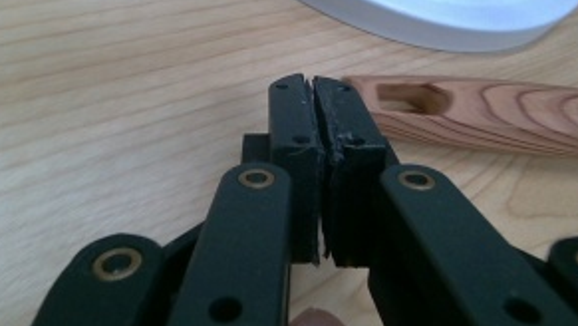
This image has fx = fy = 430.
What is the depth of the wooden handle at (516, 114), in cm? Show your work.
Physical span ≈ 2.1 cm
Opposite edges: (513, 152), (519, 82)
Span in pixels = sqrt((519 - 513)^2 + (152 - 82)^2) = 70 px
Distance from the camera = focal length * physical span / span in pixels = 430 * 2.1 / 70 = 12.9 cm
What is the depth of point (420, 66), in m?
0.144
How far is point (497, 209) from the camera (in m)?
0.125
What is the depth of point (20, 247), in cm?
8.7
